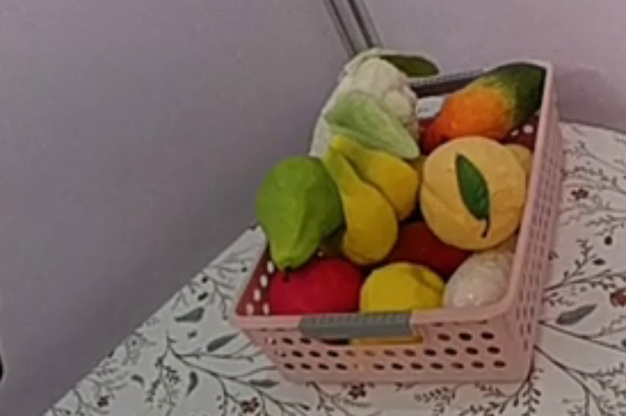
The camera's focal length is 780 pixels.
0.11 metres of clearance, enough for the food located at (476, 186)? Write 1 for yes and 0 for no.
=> 1
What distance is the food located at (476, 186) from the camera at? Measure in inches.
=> Around 19.2 inches.
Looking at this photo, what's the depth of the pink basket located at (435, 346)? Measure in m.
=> Around 0.503 metres.
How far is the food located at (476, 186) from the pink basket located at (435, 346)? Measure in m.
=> Around 0.107 metres.
